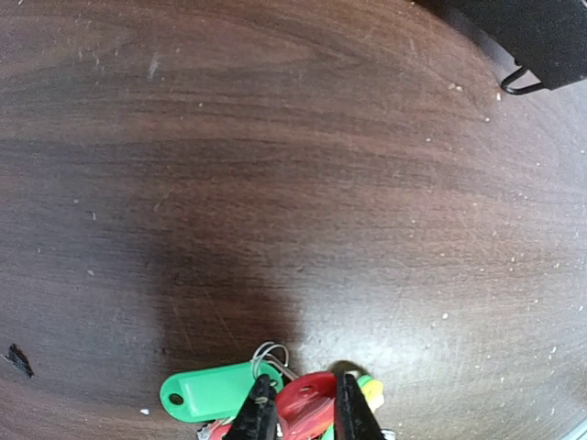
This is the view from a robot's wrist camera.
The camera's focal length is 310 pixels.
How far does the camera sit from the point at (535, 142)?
Close to 6.0in.
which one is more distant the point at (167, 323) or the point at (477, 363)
the point at (477, 363)
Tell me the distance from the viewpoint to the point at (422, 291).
Depth: 5.1in.
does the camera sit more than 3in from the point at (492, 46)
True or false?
True.
